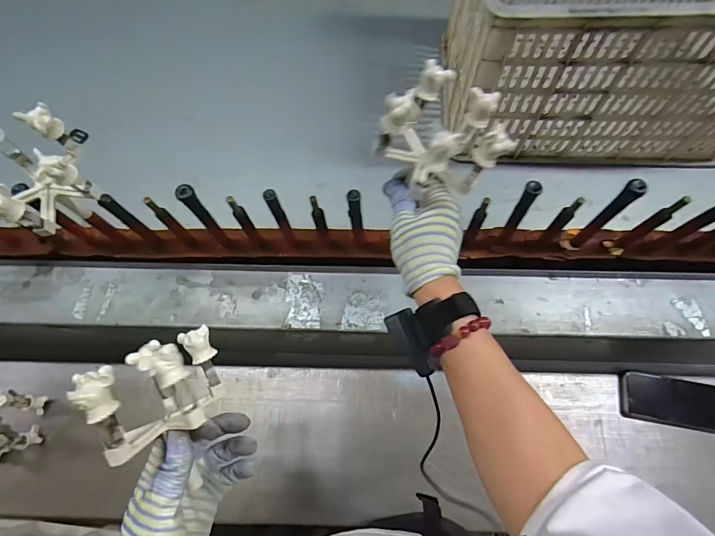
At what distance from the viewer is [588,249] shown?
585mm

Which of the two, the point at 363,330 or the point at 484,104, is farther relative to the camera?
the point at 363,330

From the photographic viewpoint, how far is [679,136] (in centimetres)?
58.3

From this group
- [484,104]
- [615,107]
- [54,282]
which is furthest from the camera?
[54,282]

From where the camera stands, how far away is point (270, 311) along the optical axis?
58.2 centimetres

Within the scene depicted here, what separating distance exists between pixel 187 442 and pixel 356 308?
11.36 inches

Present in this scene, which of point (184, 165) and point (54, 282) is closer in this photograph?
point (54, 282)

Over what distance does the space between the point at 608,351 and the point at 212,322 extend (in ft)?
2.153

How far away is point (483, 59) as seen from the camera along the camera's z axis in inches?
18.93

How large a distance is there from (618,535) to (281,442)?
0.543 metres

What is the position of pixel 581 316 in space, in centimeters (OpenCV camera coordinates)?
(31.6, 6.8, 56.6)

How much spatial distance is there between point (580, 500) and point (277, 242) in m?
0.448

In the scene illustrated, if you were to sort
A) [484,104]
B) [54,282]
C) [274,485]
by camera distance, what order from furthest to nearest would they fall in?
1. [274,485]
2. [54,282]
3. [484,104]

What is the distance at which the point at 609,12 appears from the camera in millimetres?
417

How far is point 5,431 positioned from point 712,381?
1.244 metres

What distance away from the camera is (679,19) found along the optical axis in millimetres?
427

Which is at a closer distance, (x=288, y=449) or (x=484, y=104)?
(x=484, y=104)

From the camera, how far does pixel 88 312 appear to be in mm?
587

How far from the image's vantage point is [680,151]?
24.40 inches

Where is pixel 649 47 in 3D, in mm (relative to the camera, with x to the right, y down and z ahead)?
(332, -252, 457)

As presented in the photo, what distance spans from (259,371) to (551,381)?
0.513m

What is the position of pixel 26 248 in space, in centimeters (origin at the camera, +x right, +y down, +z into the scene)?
(-49.2, -3.0, 59.8)

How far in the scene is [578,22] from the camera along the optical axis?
431mm
